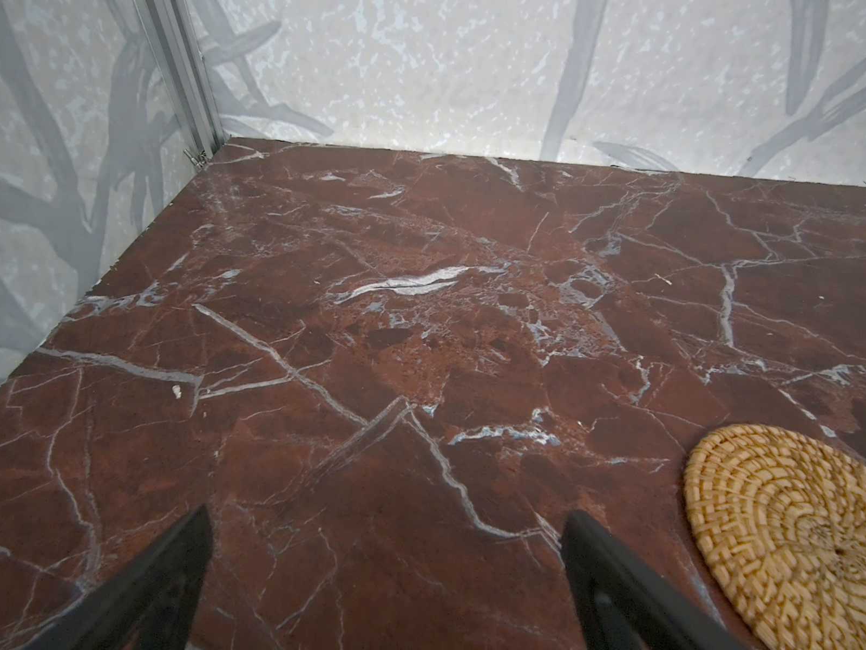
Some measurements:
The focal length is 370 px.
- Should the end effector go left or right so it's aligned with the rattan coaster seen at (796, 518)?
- Going by the photo, right.
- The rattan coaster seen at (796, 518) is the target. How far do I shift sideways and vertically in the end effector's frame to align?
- Shift 179 mm right and 52 mm down.
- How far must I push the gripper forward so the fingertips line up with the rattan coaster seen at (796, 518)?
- 42 mm.
